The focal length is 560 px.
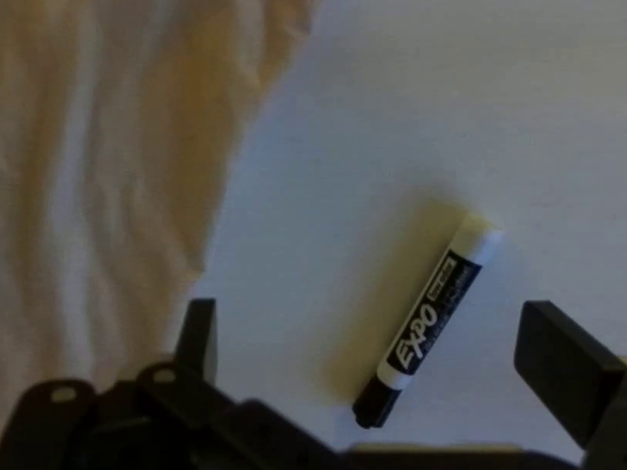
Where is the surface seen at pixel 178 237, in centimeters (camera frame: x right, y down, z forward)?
(-7.1, 0.1, 29.2)

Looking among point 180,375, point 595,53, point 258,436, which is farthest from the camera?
point 595,53

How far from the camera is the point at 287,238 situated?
0.288 m

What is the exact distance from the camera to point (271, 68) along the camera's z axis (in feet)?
0.871

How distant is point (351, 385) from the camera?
1.010 ft

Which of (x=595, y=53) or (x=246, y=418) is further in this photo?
(x=595, y=53)

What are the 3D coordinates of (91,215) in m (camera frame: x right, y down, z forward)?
(-0.118, -0.011, 0.289)

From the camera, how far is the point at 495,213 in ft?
0.909

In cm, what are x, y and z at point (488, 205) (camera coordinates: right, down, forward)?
(8.2, -1.4, 27.6)

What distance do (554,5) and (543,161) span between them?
0.217ft

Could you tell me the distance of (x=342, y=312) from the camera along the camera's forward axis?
29.7cm

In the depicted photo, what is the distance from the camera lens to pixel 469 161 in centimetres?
27.1

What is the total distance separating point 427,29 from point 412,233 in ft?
0.308

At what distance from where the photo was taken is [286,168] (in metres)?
0.278

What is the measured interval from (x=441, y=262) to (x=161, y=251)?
0.143 meters

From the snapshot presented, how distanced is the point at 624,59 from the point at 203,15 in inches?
7.29

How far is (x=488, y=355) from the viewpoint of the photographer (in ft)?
0.975

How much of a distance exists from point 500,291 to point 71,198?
8.81 inches

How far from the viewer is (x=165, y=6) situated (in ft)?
0.856

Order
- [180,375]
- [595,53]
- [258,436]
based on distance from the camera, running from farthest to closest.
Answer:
1. [595,53]
2. [180,375]
3. [258,436]

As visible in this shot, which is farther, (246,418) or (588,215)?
(588,215)

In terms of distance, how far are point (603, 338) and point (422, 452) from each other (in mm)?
228
